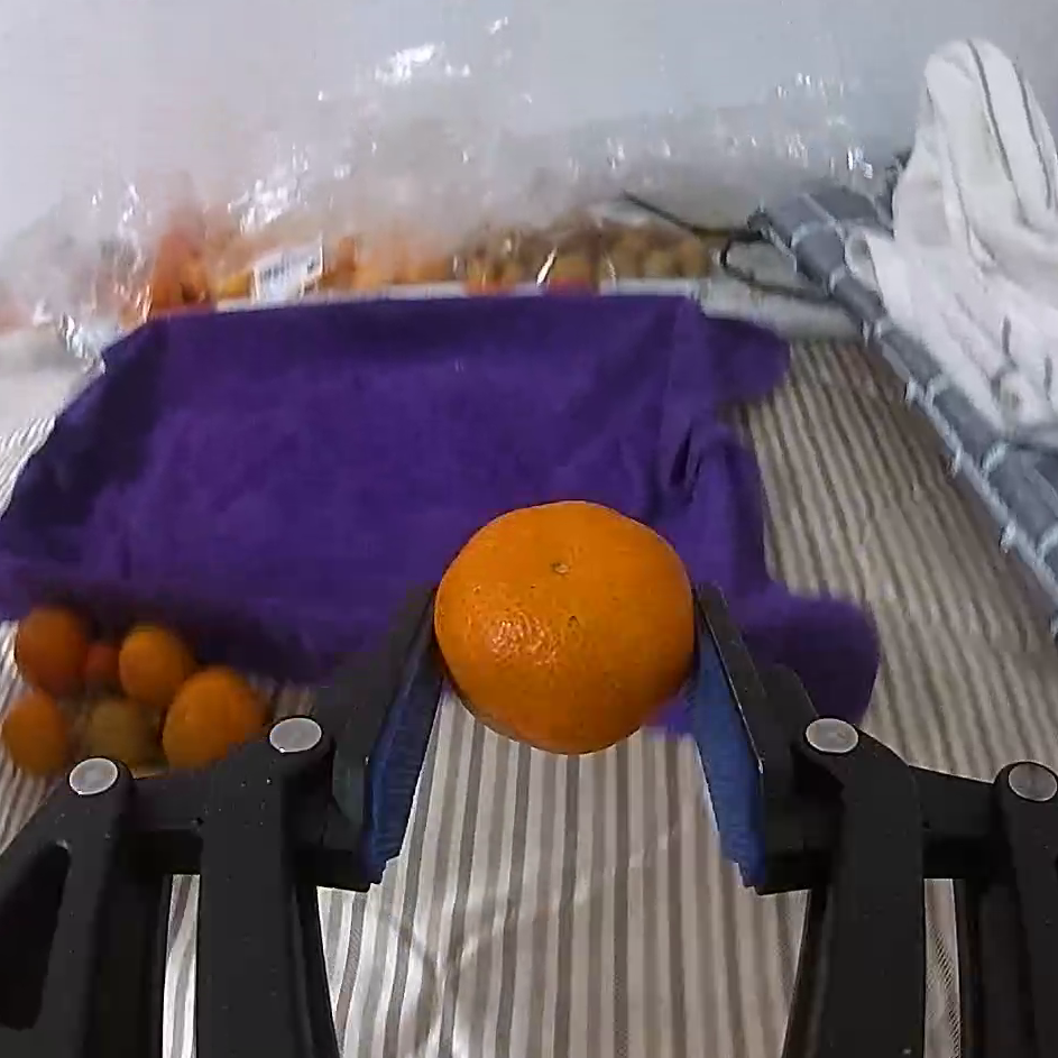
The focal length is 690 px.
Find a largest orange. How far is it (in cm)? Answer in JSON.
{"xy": [564, 608], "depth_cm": 10.0}
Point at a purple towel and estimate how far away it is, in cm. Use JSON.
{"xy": [254, 481], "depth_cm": 31.0}
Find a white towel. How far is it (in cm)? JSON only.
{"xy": [1045, 315], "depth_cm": 24.4}
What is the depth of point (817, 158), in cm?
36.0
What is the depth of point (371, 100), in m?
0.41
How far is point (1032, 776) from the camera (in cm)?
6.2
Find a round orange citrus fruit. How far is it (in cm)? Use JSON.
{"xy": [215, 710], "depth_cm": 19.6}
